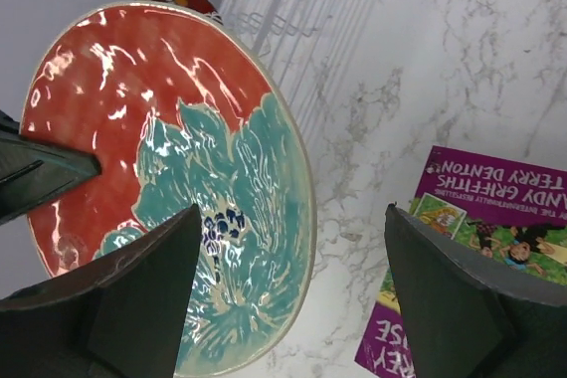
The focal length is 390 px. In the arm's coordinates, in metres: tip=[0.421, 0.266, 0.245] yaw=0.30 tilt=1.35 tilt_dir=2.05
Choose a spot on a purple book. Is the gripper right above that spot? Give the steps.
Purple book: at (532, 218)
Going straight down, the gripper lands at: (468, 277)
Error right in the picture ≈ 0.058 m
Error up in the picture ≈ 0.033 m
Picture right, in the arm's axes = (cos(yaw), sin(yaw)) = (cos(0.30), sin(0.30)) = (0.955, 0.296)
Picture up, in the arm's axes = (-sin(yaw), cos(yaw)) = (-0.296, 0.955)
Move = error right · picture right + error up · picture up = 0.058 · (0.955, 0.296) + 0.033 · (-0.296, 0.955) = (0.046, 0.049) m
Target = tip + move = (0.421, 0.266) + (0.046, 0.049) = (0.467, 0.315) m
Distance to move = √(0.046² + 0.049²) = 0.067 m
Lined up (within 0.02 m)? 0.067 ≥ 0.02, so no
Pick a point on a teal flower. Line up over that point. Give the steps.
Teal flower: at (247, 180)
Going straight down, the gripper lands at: (468, 277)
Error right in the picture ≈ -0.049 m
Error up in the picture ≈ 0.034 m
Picture right, in the arm's axes = (cos(yaw), sin(yaw)) = (cos(0.30), sin(0.30)) = (0.955, 0.296)
Picture up, in the arm's axes = (-sin(yaw), cos(yaw)) = (-0.296, 0.955)
Move = error right · picture right + error up · picture up = -0.049 · (0.955, 0.296) + 0.034 · (-0.296, 0.955) = (-0.057, 0.018) m
Target = tip + move = (0.421, 0.266) + (-0.057, 0.018) = (0.364, 0.284) m
Distance to move = √((-0.057)² + 0.018²) = 0.060 m
Lined up before the move (within 0.02 m)? 0.060 ≥ 0.02, so no
